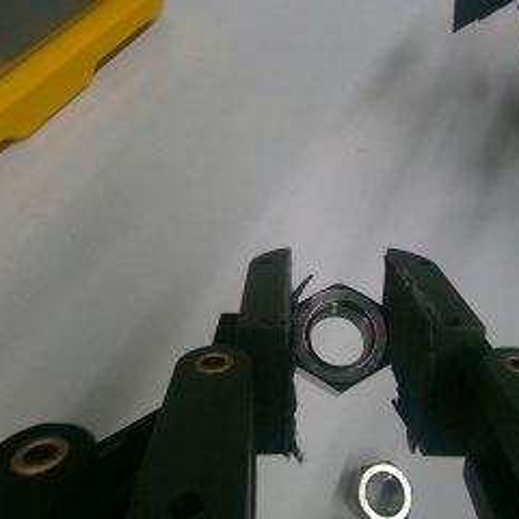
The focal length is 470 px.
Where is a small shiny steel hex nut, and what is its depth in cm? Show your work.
Pixel: (338, 301)
Opposite edges: (341, 286), (341, 390)
Apparent size = 390 − 286 = 104 px
Real size ≈ 2.1 cm
Distance = focal length × real size / apparent size = 470 × 2.1 / 104 = 9.5 cm
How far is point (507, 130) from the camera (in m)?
0.30
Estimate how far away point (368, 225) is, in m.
0.24
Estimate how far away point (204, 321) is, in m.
0.20
